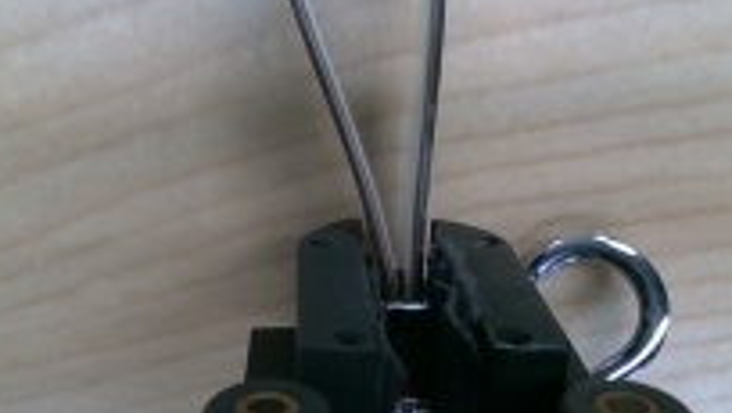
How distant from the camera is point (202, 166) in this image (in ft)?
0.360

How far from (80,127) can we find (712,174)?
9.1 centimetres

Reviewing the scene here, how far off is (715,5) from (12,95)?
9.8 centimetres

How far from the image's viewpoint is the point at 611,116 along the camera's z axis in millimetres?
115

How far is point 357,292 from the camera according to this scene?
84mm

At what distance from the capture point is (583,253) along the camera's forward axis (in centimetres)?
11.6

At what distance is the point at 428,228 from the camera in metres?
0.106

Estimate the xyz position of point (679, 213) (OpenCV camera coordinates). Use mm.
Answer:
(46, 1, 118)

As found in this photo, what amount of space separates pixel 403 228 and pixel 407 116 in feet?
0.055

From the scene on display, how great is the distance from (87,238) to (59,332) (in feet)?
0.049

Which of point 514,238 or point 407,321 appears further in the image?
point 514,238

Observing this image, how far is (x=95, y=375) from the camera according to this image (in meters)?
0.113

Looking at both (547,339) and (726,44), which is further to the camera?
(726,44)

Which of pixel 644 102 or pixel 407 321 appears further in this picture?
pixel 644 102

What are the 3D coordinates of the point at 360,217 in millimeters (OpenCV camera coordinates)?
(-1, 2, 107)

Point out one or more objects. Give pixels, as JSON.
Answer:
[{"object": "small silver ring", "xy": [618, 292]}]

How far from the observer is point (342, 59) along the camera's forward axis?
0.360ft

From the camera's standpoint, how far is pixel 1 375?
111mm
